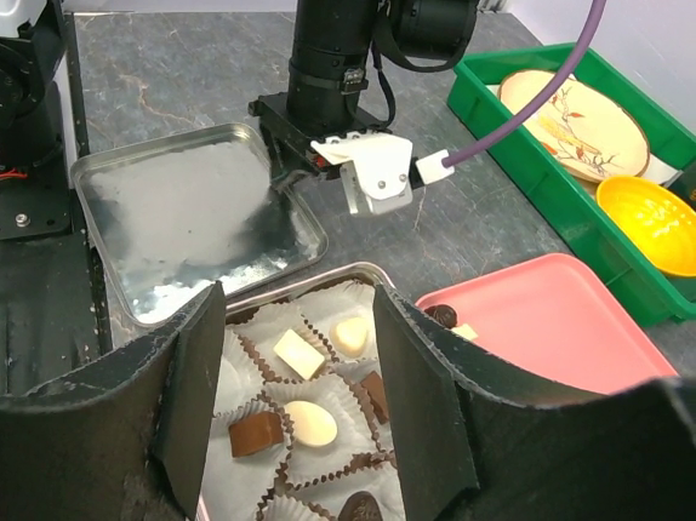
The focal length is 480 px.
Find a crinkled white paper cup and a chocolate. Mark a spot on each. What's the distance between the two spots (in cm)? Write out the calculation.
Crinkled white paper cup: pixel (309, 465), depth ≈ 30.5 cm
Chocolate: pixel (255, 433), depth ≈ 30.4 cm
Offset in the image plane ≈ 4.2 cm
Depth offset = 30.5 - 30.4 = 0.1 cm
Total distance = √(offset in the image plane² + depth offset²) = √(4.2² + 0.1²) = 4.2 cm
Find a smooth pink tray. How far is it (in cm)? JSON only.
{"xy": [543, 314], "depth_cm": 44.0}
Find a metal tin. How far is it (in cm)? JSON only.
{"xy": [184, 212], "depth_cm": 43.6}
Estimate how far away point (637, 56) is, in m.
0.66
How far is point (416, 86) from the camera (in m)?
0.63
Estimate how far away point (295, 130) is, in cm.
35.5
